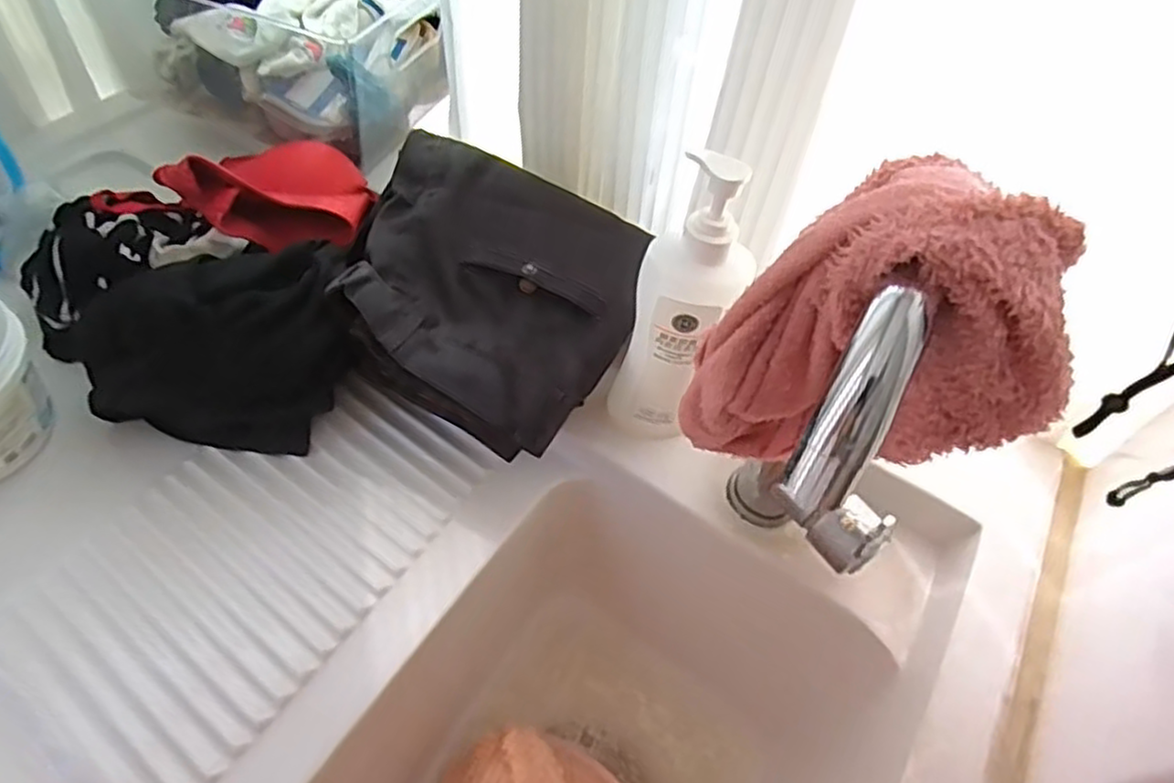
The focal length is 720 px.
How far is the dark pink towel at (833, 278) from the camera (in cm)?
28.5
